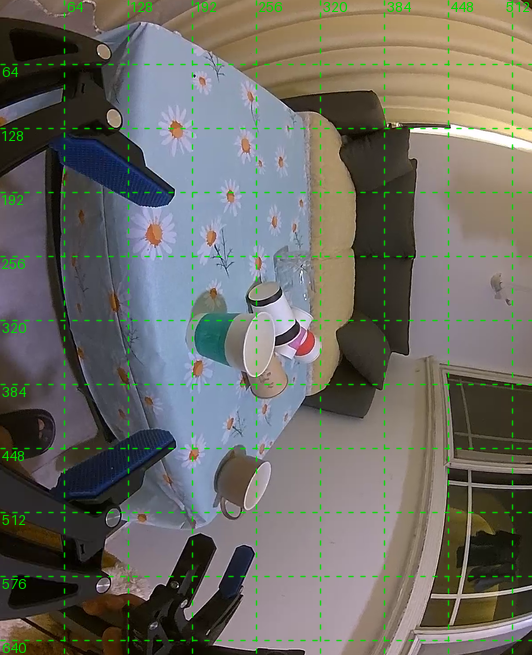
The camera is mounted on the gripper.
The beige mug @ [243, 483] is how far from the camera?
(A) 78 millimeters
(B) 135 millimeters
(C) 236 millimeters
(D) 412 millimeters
(D)
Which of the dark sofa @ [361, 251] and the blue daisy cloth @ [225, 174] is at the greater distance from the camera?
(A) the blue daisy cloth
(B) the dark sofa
(B)
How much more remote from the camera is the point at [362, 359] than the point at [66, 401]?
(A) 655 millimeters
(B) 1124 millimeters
(A)
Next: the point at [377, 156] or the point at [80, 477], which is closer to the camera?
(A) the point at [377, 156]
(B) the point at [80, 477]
(B)
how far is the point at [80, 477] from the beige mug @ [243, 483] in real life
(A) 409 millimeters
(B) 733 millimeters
(A)
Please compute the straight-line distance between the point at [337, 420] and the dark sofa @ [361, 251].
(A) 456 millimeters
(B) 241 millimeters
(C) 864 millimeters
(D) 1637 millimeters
(C)
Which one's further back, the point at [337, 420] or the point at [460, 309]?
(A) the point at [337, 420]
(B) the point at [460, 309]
(B)
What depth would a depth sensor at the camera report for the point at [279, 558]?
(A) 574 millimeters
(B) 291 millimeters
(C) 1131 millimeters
(A)
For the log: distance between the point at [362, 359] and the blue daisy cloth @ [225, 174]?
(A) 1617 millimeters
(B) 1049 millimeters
(B)
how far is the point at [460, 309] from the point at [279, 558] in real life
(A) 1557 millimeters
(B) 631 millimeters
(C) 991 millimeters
(A)
